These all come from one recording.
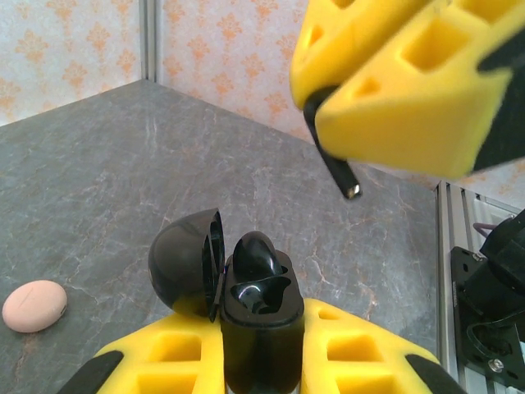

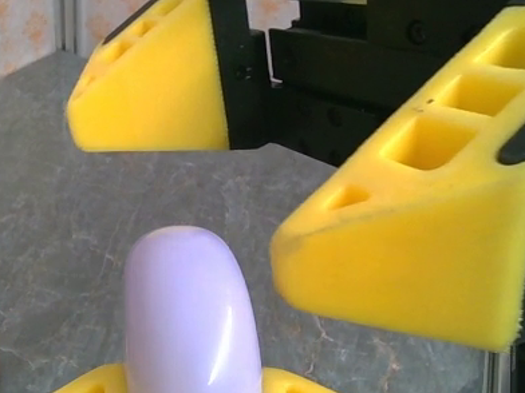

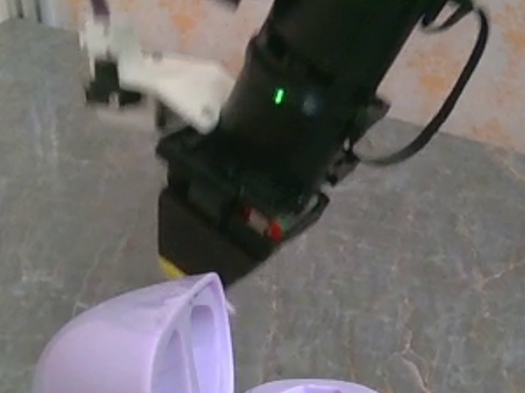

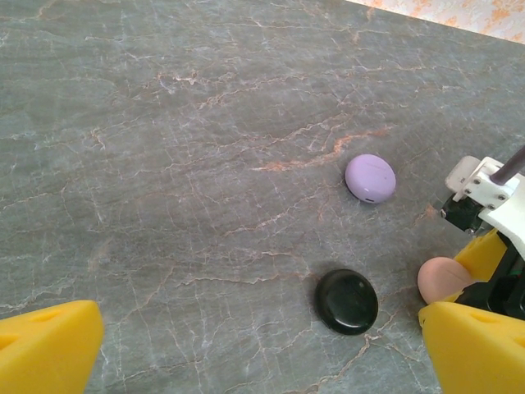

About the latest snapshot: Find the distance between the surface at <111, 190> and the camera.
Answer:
approx. 25.2 cm
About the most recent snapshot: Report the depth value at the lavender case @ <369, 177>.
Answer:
approx. 29.7 cm
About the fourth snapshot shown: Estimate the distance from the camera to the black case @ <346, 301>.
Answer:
approx. 23.7 cm
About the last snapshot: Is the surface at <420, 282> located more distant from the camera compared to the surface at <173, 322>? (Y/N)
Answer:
Y
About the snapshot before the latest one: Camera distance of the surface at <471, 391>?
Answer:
approx. 39.0 cm
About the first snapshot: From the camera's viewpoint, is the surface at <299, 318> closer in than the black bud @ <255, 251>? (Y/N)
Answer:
Y
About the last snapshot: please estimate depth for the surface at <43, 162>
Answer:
approx. 24.9 cm
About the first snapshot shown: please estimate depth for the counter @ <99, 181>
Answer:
approx. 46.3 cm
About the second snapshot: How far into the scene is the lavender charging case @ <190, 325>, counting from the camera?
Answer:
approx. 7.1 cm
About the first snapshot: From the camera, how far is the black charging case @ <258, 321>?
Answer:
approx. 6.8 cm
